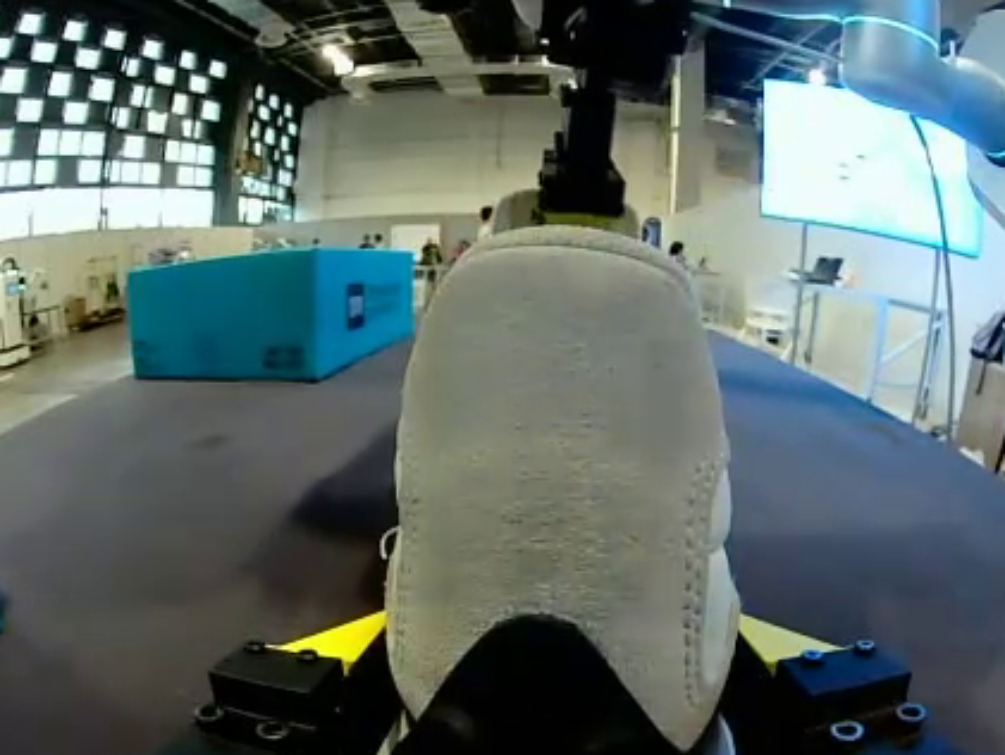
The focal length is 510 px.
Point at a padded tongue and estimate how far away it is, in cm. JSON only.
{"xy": [564, 498], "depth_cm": 8.4}
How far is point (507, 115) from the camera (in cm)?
624.8
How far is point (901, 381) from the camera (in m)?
2.973
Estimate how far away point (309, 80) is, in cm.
559.3
